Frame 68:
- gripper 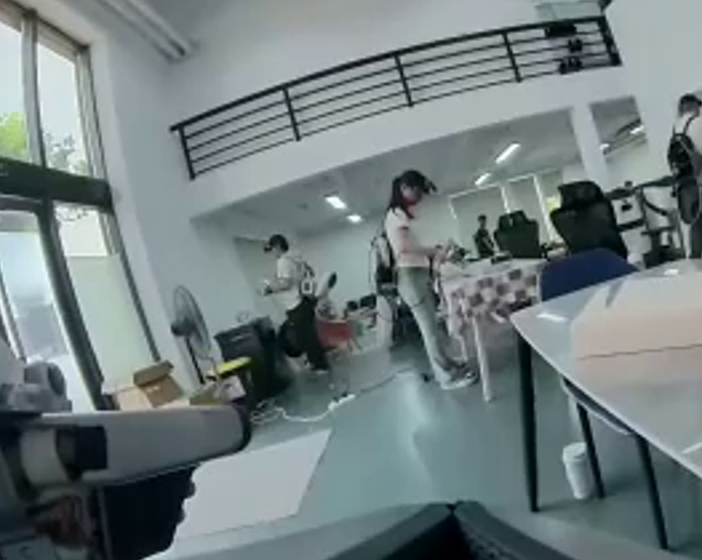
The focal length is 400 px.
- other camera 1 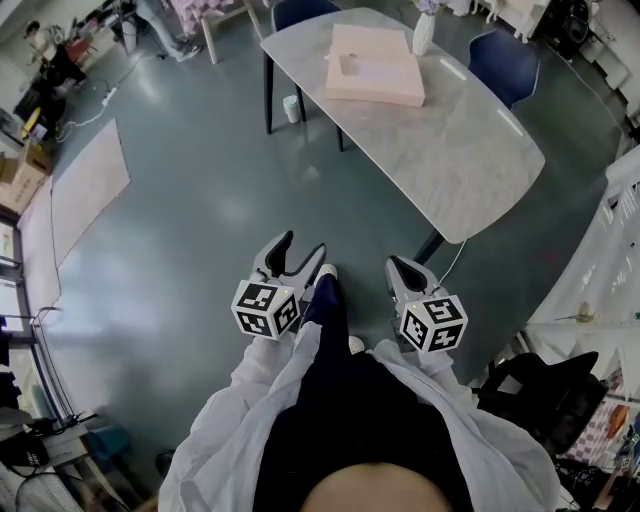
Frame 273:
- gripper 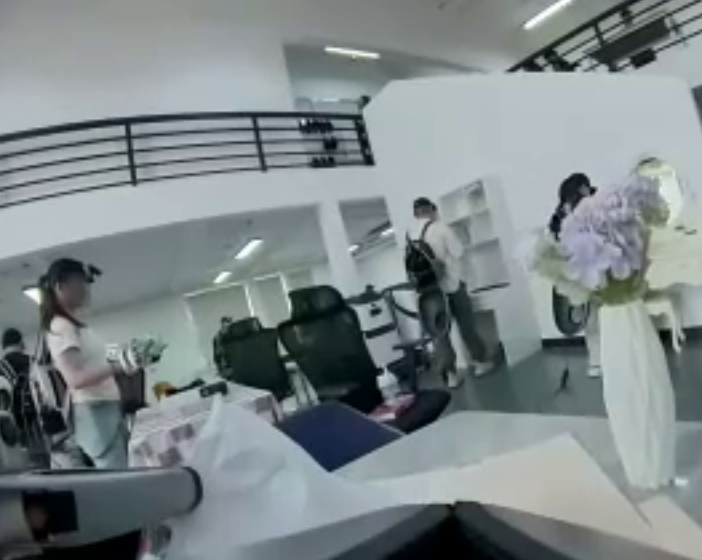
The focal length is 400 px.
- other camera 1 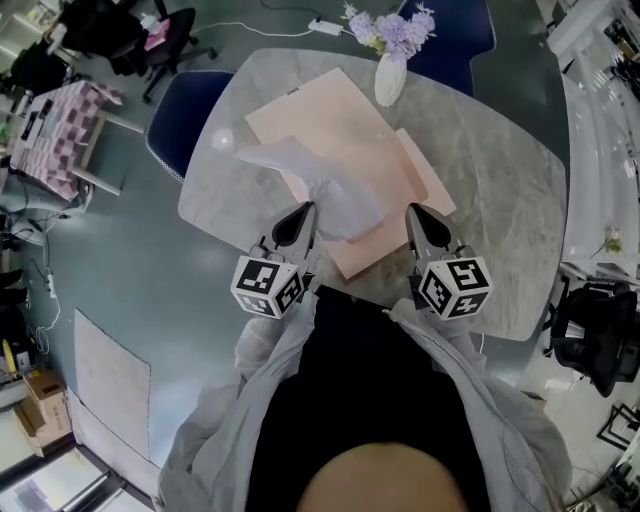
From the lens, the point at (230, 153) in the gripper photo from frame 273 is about 4.9m away.
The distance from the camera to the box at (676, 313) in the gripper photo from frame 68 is 0.5m.
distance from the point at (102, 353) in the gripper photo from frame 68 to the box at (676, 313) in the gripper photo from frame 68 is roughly 4.2m
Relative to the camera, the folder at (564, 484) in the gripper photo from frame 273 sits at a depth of 0.4m.
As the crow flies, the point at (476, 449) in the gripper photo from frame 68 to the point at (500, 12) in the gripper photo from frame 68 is 5.6m.
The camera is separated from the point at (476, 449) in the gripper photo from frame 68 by 1.8m.
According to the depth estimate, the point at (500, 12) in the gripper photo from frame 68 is 4.8m from the camera.
